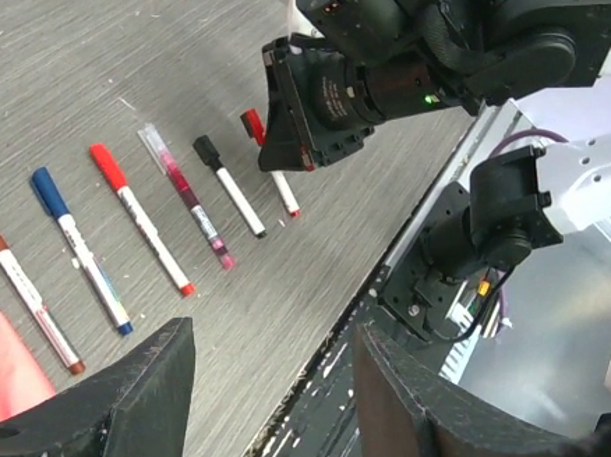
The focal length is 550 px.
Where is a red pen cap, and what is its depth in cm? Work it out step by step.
Pixel: (101, 153)
Opposite edges: (94, 143), (121, 187)
Span in the image = sqrt((121 - 94)^2 + (187 - 143)^2) = 52 px
True span ≈ 4.2 cm
Distance from the camera = focal length * true span / span in the image = 550 * 4.2 / 52 = 44.4 cm
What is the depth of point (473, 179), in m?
0.50
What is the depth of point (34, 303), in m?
0.38
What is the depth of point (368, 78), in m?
0.36
